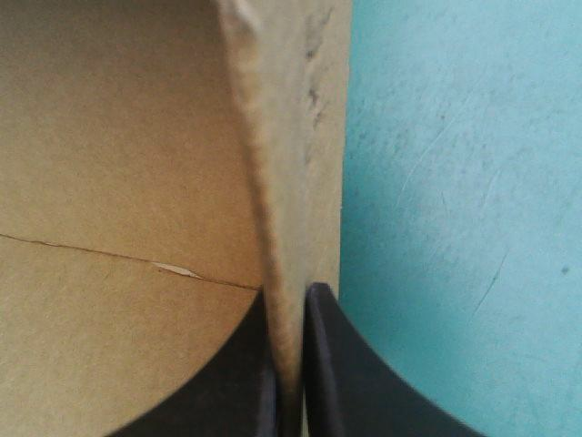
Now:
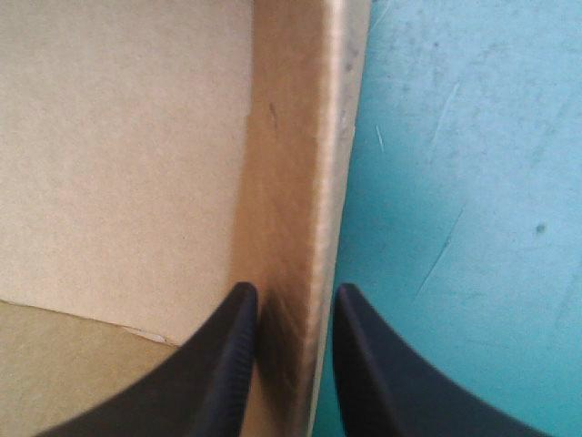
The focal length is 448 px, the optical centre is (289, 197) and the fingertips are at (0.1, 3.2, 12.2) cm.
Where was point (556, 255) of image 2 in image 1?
[579, 290]
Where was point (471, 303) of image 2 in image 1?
[515, 324]
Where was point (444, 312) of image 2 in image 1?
[494, 330]
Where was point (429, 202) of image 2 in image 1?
[482, 247]
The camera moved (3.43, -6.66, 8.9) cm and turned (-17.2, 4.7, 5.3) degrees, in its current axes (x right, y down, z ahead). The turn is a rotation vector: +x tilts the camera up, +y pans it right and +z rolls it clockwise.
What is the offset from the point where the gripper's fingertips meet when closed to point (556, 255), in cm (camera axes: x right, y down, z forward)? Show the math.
Same point in image 1: (579, 290)
Lens distortion: small
Corrected for the turn = (579, 290) rotated by (17.2, -4.7, -5.3) degrees = (528, 129)
Shift in y = 129 − 255 = -126 px
Pixels from centre = 129 − 197 = -68 px
Depth = (focal length × move down − pixels from centre × move ahead) / shift = (448 × (-6.66) − (-68) × 8.9) / (-126) = (-2983.68 − (-605.2)) / (-126) = -2378.48 / (-126) = 18.9 cm
Right of the camera ≈ 11.1 cm
Down from the camera ≈ 2.4 cm
From the fingertips = (right, down, depth) − fingertips = (11.1, 2.4, 18.9) − (0.1, 3.2, 12.2) = (11.0, -0.8, 6.7) cm
Between the fingers? no
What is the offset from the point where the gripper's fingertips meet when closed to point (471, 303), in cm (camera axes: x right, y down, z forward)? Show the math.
Same point in image 1: (515, 324)
Lens distortion: small
Corrected for the turn = (515, 324) rotated by (17.2, -4.7, -5.3) degrees = (468, 166)
Shift in y = 166 − 303 = -137 px
Pixels from centre = 166 − 197 = -31 px
Depth = (focal length × move down − pixels from centre × move ahead) / shift = (448 × (-6.66) − (-31) × 8.9) / (-137) = (-2983.68 − (-275.9)) / (-137) = -2707.78 / (-137) = 19.8 cm
Right of the camera = (x − centre x) × depth / focal length = (471 − 289) × 19.8 / 448 = 8.0 cm
Down from the camera = (y − centre y) × depth / focal length = (303 − 197) × 19.8 / 448 = 4.7 cm
From the fingertips = (right, down, depth) − fingertips = (8.0, 4.7, 19.8) − (0.1, 3.2, 12.2) = (7.9, 1.5, 7.6) cm
Between the fingers? no
